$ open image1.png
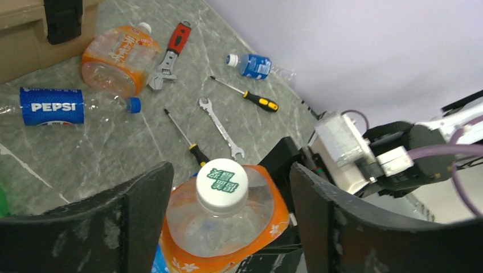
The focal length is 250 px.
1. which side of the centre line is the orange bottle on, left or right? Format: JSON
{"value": "left"}
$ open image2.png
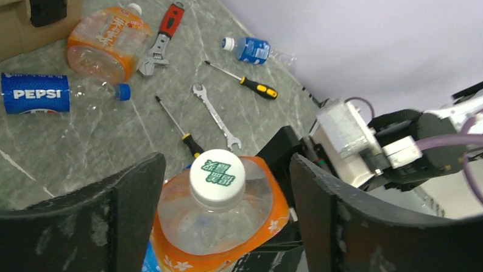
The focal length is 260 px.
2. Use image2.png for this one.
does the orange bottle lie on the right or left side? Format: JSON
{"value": "left"}
